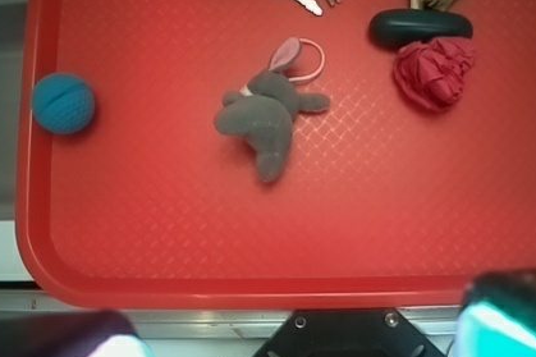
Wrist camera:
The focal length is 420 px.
Give me the depth of the ball at 63,103.
approx. 28.4 cm

How far back from the lens is the tray at 303,247?
approx. 30.3 cm

Check whether the ball at 63,103 measures more than 2 cm from side to side. Return a boolean.
true

